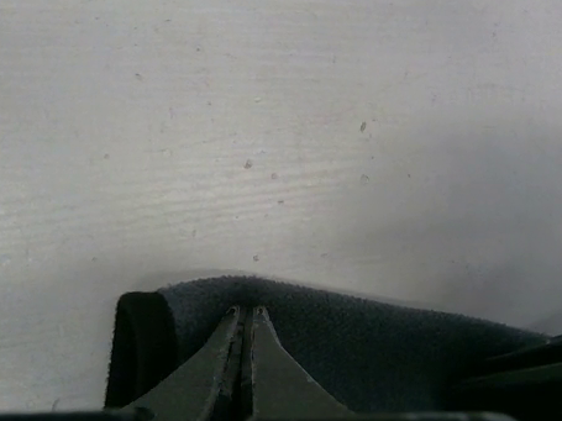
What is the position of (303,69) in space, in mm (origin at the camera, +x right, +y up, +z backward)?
(8, 48, -169)

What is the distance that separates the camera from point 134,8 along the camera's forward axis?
0.511 feet

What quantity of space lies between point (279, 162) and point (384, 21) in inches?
2.65

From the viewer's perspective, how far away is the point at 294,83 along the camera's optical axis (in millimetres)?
167

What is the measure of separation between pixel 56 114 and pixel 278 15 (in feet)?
0.263

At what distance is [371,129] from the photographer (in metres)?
0.173

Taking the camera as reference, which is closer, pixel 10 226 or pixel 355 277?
pixel 10 226

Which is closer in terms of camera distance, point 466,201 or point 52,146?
point 52,146

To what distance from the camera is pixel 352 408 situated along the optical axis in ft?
0.521

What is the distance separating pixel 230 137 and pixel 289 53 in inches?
1.45

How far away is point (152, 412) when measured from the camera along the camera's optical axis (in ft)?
0.240

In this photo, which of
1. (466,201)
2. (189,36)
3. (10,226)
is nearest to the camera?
(10,226)

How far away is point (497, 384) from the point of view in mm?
145

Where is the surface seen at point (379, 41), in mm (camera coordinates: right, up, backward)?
(36, 61, -178)

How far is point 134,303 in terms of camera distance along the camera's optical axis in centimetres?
14.1

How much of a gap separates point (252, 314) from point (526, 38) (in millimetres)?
156

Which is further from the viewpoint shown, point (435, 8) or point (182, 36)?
point (435, 8)

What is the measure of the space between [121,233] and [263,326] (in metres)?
0.055

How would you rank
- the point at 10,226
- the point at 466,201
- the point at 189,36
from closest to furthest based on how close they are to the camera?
the point at 10,226 < the point at 189,36 < the point at 466,201

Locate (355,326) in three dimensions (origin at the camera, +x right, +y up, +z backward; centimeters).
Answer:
(2.5, -3.9, -16.0)

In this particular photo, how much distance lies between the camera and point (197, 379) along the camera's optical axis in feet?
0.293

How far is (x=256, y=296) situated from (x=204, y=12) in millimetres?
95

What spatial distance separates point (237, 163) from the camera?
0.522 ft
